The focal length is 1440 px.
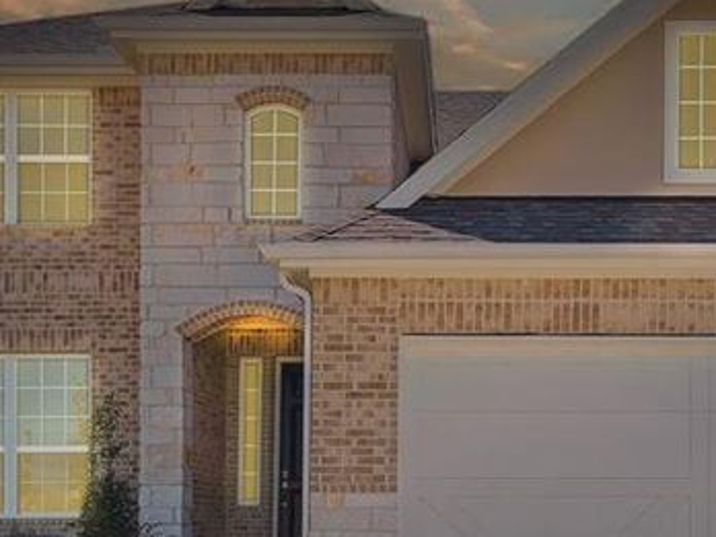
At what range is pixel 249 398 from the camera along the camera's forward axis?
19.2 m

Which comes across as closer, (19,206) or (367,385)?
(367,385)

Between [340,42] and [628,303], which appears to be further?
[340,42]

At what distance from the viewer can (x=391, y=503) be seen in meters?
13.3

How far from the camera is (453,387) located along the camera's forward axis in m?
13.4

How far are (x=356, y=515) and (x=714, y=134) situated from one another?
537cm

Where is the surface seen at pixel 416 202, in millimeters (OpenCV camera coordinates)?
(593, -659, 14393)

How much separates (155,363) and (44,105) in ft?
11.8

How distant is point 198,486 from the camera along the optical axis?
59.9 ft

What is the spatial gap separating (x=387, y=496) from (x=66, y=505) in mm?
6354

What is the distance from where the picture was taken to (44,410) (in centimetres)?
1831

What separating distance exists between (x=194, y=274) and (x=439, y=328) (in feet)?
17.1

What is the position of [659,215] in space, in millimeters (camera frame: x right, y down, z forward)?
(2970, -530, 13961)

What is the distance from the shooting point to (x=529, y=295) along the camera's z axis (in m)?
13.3

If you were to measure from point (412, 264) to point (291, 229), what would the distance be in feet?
14.9

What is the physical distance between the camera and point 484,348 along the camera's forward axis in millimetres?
13372

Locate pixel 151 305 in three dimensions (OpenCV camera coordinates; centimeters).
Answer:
(-250, 45, 1783)

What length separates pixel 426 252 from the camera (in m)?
13.0

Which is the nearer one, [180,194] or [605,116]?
[605,116]

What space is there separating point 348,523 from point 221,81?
21.6ft

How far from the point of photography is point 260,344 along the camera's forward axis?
1910cm
